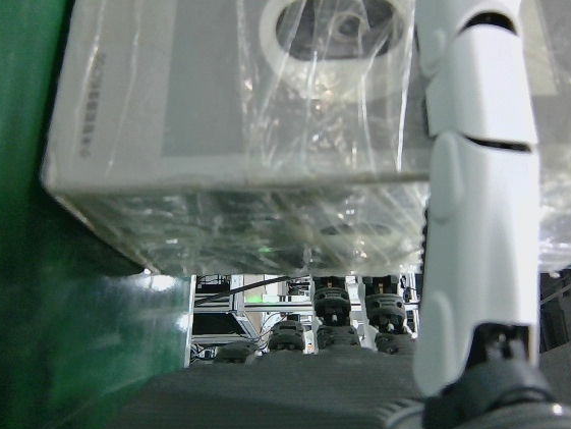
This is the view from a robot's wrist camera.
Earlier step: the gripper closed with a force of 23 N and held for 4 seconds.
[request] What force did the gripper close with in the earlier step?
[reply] 23 N
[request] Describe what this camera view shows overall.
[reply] A pale box covered in shiny clear plastic wrap fills the upper part of the view, with a white jointed robot finger in front of it on the right. A green surface is on the left. Below the box, black mechanical parts and a metal frame can be seen in the background.
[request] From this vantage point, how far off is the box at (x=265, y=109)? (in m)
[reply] 0.088
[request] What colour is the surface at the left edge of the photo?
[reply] It is dark green.
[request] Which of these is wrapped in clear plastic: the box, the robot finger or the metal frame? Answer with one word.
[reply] Box
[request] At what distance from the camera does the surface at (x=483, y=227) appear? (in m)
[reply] 0.069
